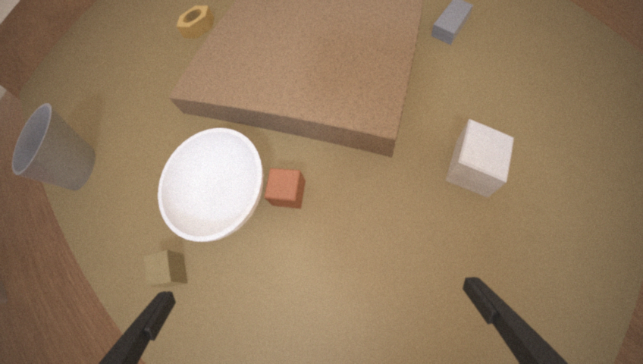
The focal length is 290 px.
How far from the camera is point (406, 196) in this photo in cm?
19.5

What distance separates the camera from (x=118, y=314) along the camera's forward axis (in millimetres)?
189

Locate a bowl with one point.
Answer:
[211, 185]

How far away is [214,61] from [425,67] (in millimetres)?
185

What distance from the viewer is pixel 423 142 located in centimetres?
20.7

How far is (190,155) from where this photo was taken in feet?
0.688

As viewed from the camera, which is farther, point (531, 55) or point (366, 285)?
point (531, 55)

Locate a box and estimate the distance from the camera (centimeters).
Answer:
(308, 69), 21.0 centimeters

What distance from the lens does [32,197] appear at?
1.263 metres

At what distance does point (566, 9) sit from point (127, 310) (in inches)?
23.82

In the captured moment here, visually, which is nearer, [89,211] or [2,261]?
[89,211]

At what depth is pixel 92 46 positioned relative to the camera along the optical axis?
0.346 m

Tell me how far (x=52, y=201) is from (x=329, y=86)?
1.124 feet

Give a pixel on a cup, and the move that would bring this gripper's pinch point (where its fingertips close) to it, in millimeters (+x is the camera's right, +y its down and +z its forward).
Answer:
(54, 151), offset (-245, -67, 97)

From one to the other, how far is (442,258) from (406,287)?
0.101 feet

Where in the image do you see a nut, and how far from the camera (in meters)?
(196, 25), 0.275 meters

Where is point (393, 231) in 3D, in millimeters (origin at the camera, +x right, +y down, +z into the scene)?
(48, 33, 187)

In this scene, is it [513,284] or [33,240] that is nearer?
[513,284]

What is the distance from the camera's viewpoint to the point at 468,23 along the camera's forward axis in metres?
0.246

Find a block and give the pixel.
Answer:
(285, 188)

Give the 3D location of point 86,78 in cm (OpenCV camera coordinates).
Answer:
(-34.8, -15.3, 31.4)

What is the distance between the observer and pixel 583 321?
139mm
